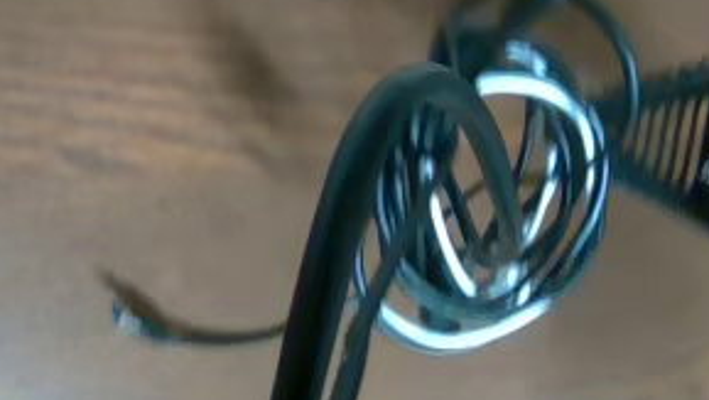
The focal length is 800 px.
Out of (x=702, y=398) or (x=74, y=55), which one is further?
(x=702, y=398)

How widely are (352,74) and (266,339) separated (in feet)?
0.534

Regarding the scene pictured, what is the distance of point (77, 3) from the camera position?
1.254 feet

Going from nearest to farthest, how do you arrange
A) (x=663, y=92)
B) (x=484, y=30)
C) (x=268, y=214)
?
(x=663, y=92) → (x=268, y=214) → (x=484, y=30)

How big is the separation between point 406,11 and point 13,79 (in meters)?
0.245

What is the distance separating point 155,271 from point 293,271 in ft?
0.261

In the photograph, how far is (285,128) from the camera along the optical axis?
1.454 ft

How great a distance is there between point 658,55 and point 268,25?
34.6 cm

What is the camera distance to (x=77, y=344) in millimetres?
366

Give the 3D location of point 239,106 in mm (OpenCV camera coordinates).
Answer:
(-64, -50, 428)

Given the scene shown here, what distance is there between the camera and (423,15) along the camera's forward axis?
1.670ft

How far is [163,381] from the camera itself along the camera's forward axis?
388mm

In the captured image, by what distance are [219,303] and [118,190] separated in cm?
7.8

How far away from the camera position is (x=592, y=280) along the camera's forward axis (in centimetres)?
57.2

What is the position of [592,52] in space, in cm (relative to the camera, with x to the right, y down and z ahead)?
(17.0, -10.7, 59.7)

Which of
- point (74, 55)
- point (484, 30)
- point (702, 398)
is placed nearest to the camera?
point (74, 55)

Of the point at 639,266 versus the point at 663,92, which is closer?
the point at 663,92

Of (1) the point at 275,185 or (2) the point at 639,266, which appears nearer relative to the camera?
(1) the point at 275,185

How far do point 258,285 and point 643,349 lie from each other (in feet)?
1.035

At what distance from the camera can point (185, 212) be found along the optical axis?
404 millimetres

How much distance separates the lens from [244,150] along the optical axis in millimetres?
427

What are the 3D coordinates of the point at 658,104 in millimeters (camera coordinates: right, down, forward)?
(112, -36, 308)

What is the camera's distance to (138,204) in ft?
1.281
